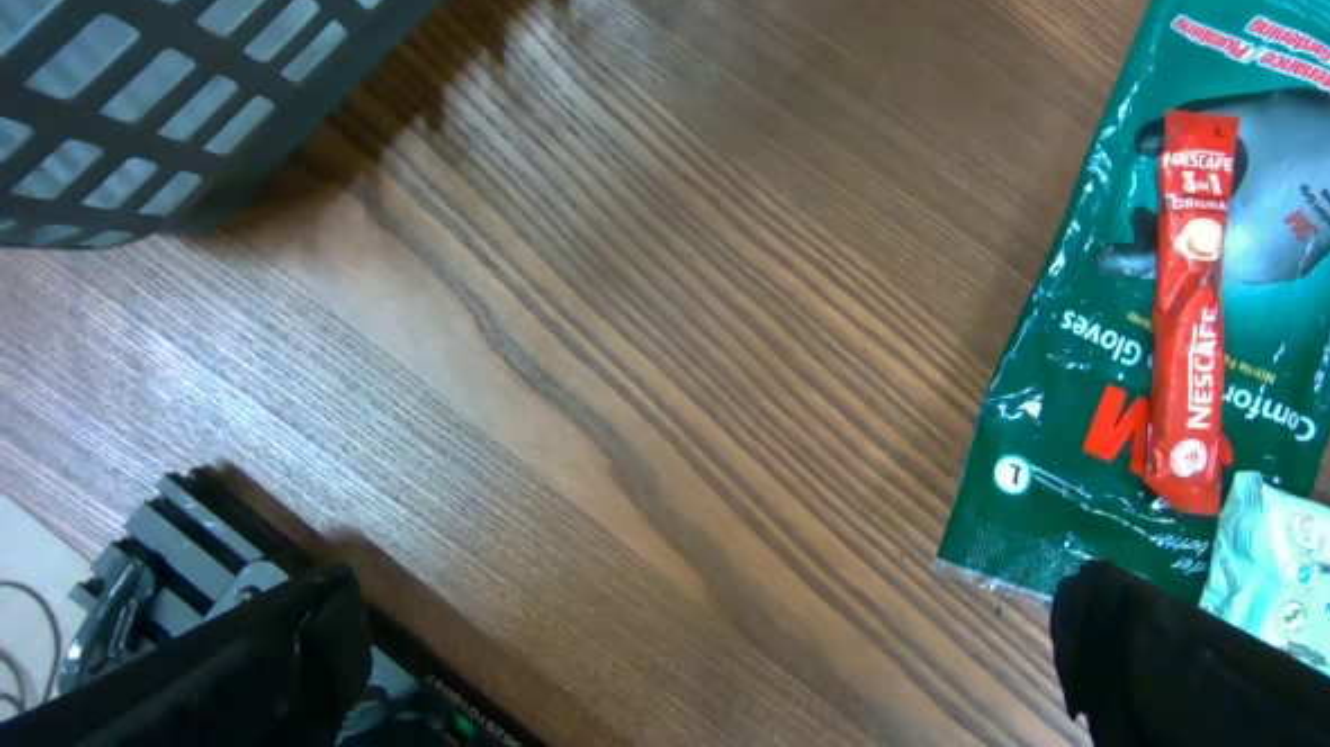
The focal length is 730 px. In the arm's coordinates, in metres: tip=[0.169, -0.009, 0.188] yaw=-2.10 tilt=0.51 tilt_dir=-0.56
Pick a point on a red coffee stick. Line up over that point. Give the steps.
Red coffee stick: at (1198, 163)
Spot straight below the gripper: (712, 452)
Offset right in the image ≈ 0.188 m
Offset up in the image ≈ 0.115 m
Image right, in the arm's axes = (cos(yaw), sin(yaw)) = (cos(-2.10), sin(-2.10)) = (-0.505, -0.863)
Image up, in the arm's axes = (-sin(yaw), cos(yaw)) = (0.863, -0.505)
Move = offset right × image right + offset up × image up = 0.188 × (-0.505, -0.863) + 0.115 × (0.863, -0.505) = (0.004, -0.220) m
Target = tip + move = (0.169, -0.009) + (0.004, -0.220) = (0.173, -0.229) m
Distance to move = √(0.004² + (-0.220)²) = 0.220 m
Lined up before moving (within 0.02 m)? 0.220 ≥ 0.02, so no
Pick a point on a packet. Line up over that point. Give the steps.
Packet: at (1283, 39)
Spot straight below the gripper: (712, 452)
Offset right in the image ≈ 0.225 m
Offset up in the image ≈ 0.165 m
Image right, in the arm's axes = (cos(yaw), sin(yaw)) = (cos(-2.10), sin(-2.10)) = (-0.505, -0.863)
Image up, in the arm's axes = (-sin(yaw), cos(yaw)) = (0.863, -0.505)
Move = offset right × image right + offset up × image up = 0.225 × (-0.505, -0.863) + 0.165 × (0.863, -0.505) = (0.029, -0.278) m
Target = tip + move = (0.169, -0.009) + (0.029, -0.278) = (0.198, -0.287) m
Distance to move = √(0.029² + (-0.278)²) = 0.280 m
Lined up before moving (within 0.02 m)? 0.280 ≥ 0.02, so no
